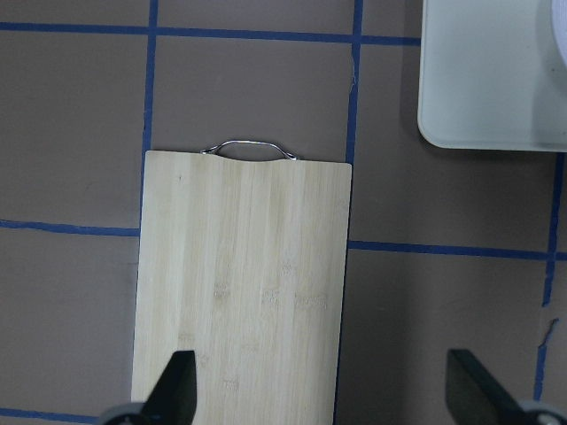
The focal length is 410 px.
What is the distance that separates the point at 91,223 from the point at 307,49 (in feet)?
1.097

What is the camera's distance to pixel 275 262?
0.485 meters

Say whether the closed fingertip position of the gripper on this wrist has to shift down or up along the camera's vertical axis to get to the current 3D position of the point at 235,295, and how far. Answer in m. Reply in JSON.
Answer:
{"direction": "down", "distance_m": 0.039}

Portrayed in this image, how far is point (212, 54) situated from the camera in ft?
1.600

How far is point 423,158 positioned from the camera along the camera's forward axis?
0.480m

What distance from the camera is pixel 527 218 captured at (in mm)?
474

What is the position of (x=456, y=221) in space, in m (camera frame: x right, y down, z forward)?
(0.199, 0.009, 0.480)

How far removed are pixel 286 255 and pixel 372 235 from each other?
10.5 centimetres

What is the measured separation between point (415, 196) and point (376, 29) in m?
0.200

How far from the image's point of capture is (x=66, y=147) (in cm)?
50.0

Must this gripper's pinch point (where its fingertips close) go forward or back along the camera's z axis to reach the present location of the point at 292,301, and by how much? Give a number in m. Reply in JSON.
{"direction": "forward", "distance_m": 0.326}

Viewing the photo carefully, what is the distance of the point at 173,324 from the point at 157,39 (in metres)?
0.342

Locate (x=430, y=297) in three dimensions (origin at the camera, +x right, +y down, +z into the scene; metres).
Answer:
(0.170, 0.098, 0.484)

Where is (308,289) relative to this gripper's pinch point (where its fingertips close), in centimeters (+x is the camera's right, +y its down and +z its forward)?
(1.5, 3.1, 32.4)

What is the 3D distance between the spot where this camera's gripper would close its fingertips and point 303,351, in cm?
34.4

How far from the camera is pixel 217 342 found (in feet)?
1.611

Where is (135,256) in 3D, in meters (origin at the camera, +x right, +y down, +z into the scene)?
(-0.183, 0.051, 0.501)

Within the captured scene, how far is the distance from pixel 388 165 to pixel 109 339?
0.400 m

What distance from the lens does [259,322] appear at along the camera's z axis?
48.8 cm

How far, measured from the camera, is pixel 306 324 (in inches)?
19.15

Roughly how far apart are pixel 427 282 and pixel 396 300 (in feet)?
0.137

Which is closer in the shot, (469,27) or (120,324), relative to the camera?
(469,27)

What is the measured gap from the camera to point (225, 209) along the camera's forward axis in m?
0.486
